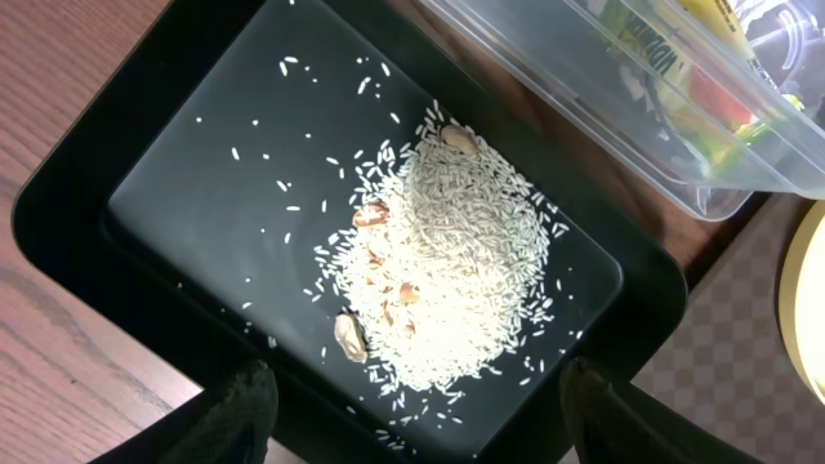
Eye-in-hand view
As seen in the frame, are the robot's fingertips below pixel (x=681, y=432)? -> No.
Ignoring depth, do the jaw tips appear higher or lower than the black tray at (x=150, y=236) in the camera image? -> Lower.
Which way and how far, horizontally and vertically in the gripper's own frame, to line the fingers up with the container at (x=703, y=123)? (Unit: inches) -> Right by 5.1 inches, then up by 1.4 inches.
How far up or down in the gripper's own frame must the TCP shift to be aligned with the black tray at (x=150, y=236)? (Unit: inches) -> Down by 1.0 inches.
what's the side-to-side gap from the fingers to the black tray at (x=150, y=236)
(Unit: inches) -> Left by 5.5 inches.
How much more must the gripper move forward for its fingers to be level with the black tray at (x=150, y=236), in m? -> 0.126 meters.
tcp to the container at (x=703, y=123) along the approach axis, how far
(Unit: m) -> 0.117 meters.
